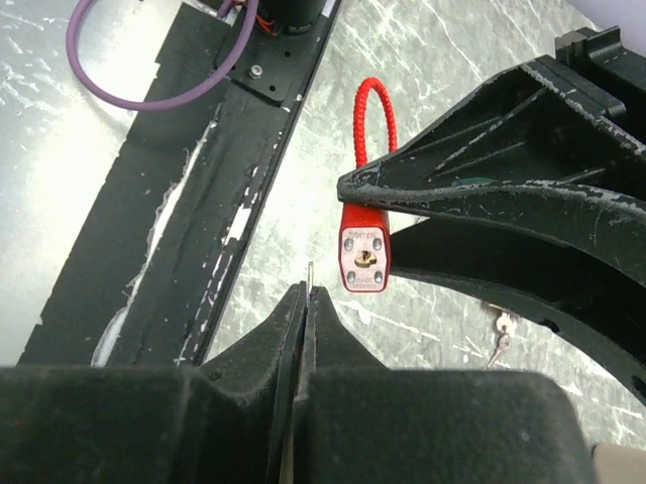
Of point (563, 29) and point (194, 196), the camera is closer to point (194, 196).
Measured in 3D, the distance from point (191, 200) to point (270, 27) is 18.2 cm.
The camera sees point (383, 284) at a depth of 17.2 cm.
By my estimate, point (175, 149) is 37.1 cm from the camera.
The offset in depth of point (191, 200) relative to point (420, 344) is -6.9 cm.
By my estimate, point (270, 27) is 41.0 cm from the camera.
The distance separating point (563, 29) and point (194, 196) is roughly 54.9 cm.
